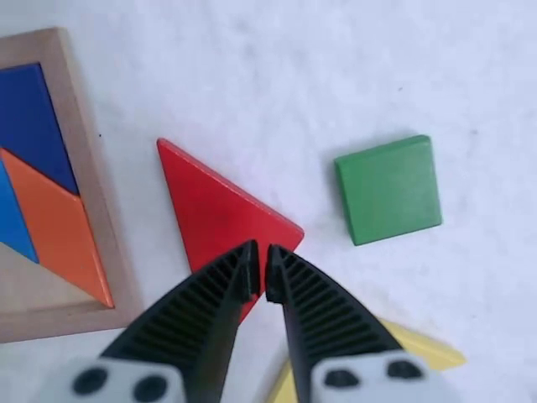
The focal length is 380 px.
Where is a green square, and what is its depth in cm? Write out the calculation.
Location: (389, 189)
Edge pixels: (342, 201), (436, 178)
Size in the image = √((436 - 342)² + (201 - 178)²) = 97 px
True size ≈ 3.6 cm
Depth = focal length × true size / size in the image = 380 × 3.6 / 97 = 14.1 cm
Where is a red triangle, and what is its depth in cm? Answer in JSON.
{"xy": [220, 210], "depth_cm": 14.9}
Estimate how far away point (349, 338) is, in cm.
8.7
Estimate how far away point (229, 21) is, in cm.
13.9
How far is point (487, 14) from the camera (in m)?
0.14
